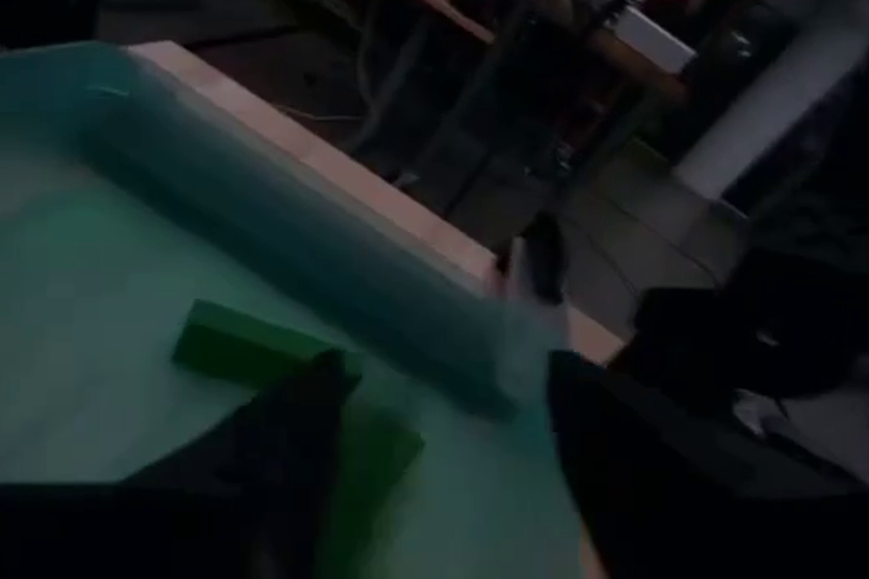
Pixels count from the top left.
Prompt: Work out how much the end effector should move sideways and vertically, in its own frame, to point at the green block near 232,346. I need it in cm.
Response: 7.4cm to the left; 3.9cm down

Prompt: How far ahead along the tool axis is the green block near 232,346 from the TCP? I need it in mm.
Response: 91mm

